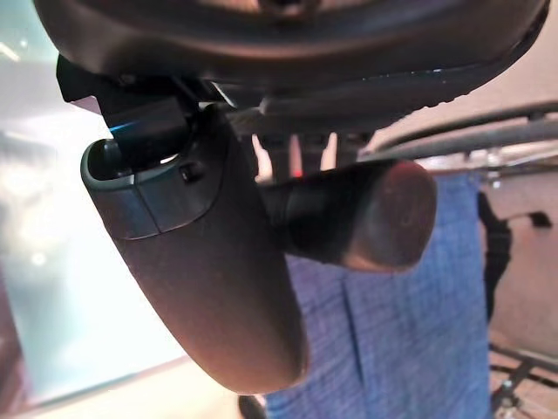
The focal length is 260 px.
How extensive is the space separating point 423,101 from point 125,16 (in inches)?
2.59

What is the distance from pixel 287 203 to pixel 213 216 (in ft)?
0.147

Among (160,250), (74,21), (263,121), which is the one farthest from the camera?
(263,121)

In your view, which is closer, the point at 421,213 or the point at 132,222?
the point at 132,222

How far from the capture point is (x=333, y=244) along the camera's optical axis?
0.271 feet

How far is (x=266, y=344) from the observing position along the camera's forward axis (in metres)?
0.080

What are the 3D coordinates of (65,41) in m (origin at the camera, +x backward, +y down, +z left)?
(-0.045, -0.030, 0.037)

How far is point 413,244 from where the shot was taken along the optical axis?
84 millimetres

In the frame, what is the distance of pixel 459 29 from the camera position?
47 millimetres

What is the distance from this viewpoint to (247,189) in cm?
6.8

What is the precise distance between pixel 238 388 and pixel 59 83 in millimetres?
94

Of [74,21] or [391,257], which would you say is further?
[391,257]

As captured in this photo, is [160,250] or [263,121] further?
[263,121]

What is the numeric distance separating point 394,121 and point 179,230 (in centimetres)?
6.9

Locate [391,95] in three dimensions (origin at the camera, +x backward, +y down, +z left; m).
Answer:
(-0.062, -0.029, -0.027)

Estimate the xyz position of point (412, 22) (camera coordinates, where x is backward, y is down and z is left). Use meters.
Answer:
(-0.044, -0.033, -0.023)

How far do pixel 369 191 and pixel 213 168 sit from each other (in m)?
0.045

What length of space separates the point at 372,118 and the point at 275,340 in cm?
7.2

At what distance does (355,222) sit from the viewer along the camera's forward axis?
0.252 feet

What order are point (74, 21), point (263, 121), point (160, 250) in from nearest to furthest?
1. point (74, 21)
2. point (160, 250)
3. point (263, 121)

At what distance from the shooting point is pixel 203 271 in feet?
0.220

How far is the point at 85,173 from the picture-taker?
60 millimetres

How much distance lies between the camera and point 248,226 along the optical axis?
68 millimetres
